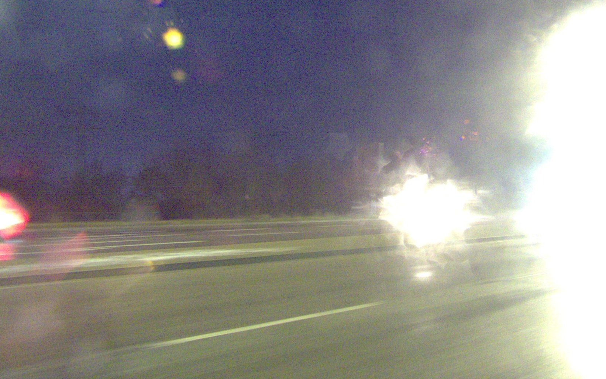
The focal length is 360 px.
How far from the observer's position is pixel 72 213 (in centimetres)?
2813

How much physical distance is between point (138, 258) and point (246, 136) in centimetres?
2513

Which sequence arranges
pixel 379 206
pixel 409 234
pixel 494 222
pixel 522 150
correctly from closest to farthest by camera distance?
pixel 409 234 < pixel 494 222 < pixel 379 206 < pixel 522 150

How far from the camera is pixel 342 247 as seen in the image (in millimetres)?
9168

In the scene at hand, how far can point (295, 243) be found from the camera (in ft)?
30.9

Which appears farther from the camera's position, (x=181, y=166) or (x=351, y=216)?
(x=181, y=166)

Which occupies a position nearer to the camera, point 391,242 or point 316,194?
point 391,242

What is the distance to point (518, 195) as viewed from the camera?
157 ft

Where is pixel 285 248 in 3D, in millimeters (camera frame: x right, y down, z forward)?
(-422, 1340, 8590)

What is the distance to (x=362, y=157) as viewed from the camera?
33.0 m

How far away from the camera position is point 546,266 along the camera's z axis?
733 centimetres

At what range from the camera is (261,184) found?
3320 centimetres

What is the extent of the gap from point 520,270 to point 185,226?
63.2 ft

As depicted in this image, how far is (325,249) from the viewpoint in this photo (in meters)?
8.86

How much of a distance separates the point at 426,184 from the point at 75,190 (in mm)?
48739

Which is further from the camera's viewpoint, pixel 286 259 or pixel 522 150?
pixel 522 150

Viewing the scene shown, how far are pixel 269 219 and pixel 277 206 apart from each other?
8.07 m

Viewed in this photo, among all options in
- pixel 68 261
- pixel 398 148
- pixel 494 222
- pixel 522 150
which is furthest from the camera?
pixel 522 150

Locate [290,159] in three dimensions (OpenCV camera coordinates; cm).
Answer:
(-127, -290, 3651)

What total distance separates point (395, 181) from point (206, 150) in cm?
2117

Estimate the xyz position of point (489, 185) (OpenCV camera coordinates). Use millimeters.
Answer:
(25257, -498, 48724)

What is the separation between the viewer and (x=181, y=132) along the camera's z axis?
3659 cm

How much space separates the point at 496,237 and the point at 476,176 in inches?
1625
